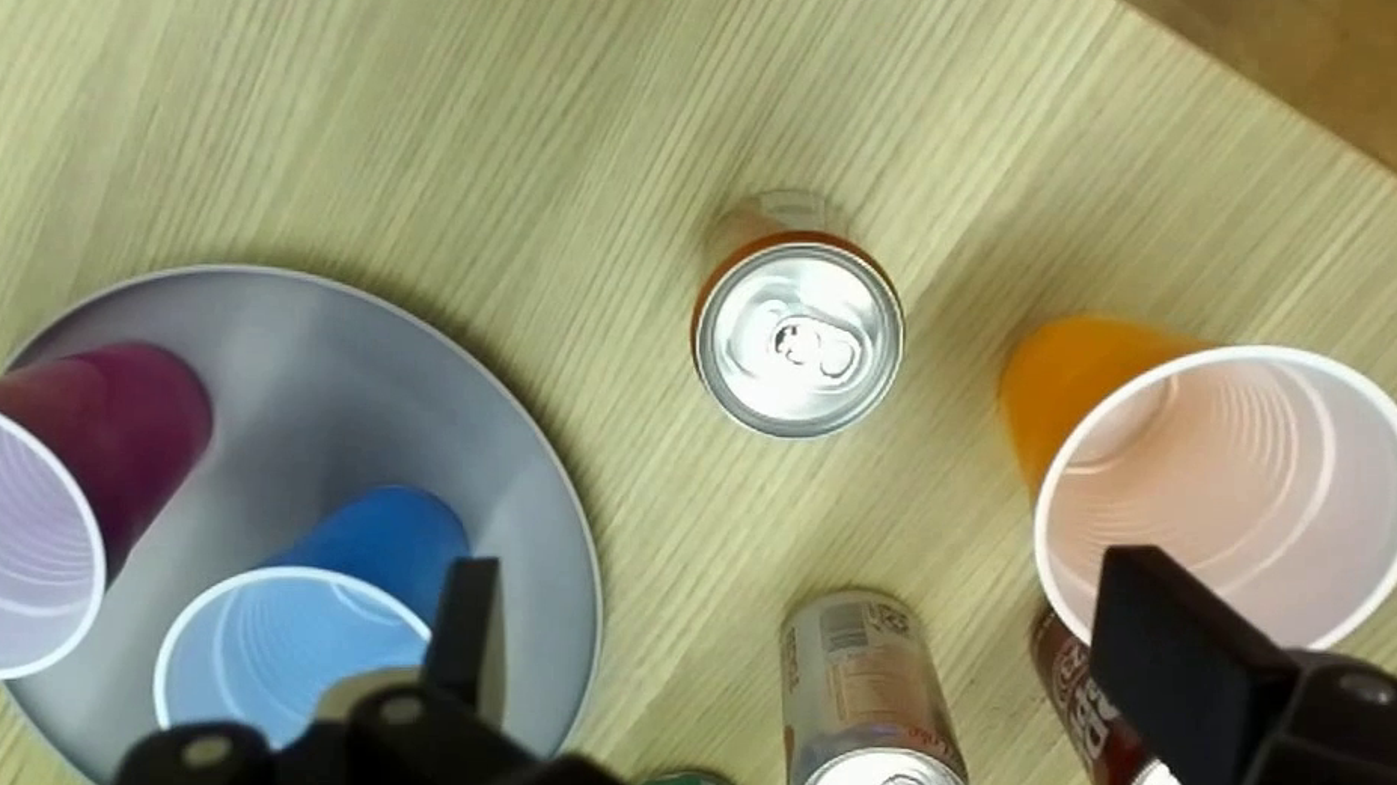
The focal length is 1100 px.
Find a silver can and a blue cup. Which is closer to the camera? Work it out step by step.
Silver can: at (871, 702), depth ≈ 35.4 cm
Blue cup: at (299, 633), depth ≈ 40.3 cm
Depths: 35.4 < 40.3
Closer: silver can
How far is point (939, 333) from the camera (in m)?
0.389
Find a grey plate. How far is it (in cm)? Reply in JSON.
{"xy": [344, 377], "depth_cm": 41.8}
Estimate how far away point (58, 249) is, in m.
0.417
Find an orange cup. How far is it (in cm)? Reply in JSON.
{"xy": [1216, 470], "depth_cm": 35.5}
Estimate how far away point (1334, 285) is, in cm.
36.6
